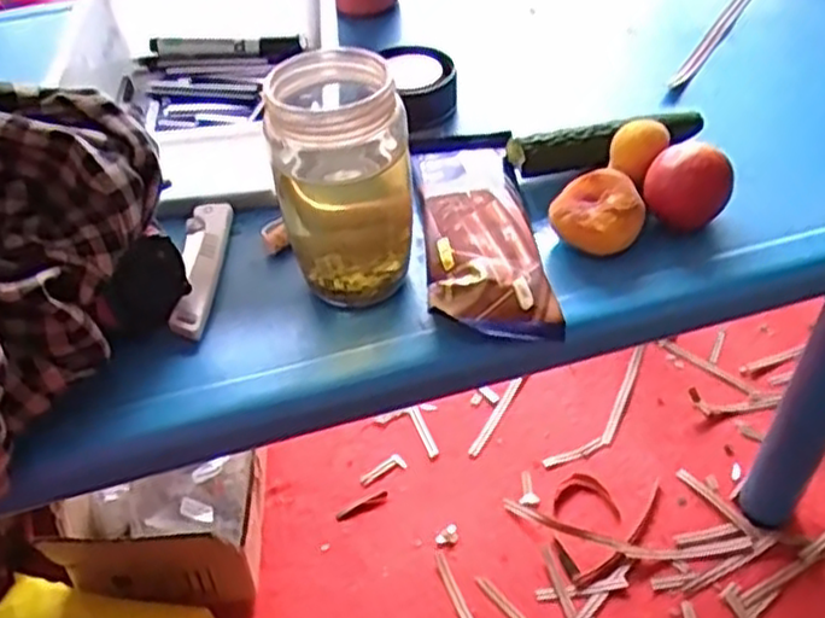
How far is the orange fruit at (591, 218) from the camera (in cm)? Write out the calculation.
Opposite edges: (548, 212), (646, 212)
True size ≈ 6.0 cm
Size in the image = 646 - 548 = 98 px
Focal length ≈ 840 px
Depth = focal length * true size / size in the image = 840 * 6.0 / 98 = 51.4 cm
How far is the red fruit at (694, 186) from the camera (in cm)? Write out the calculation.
Opposite edges: (642, 186), (733, 186)
True size ≈ 5.7 cm
Size in the image = 733 - 642 = 91 px
Depth = focal length * true size / size in the image = 840 * 5.7 / 91 = 52.6 cm
